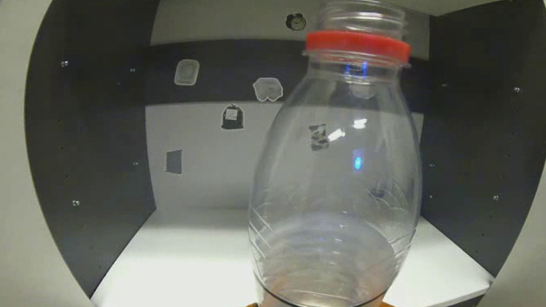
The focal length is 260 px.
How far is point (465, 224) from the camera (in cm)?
34.1
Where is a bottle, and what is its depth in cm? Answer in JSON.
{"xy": [336, 189], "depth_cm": 7.1}
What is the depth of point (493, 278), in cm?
26.4
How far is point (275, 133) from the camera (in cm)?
8.0
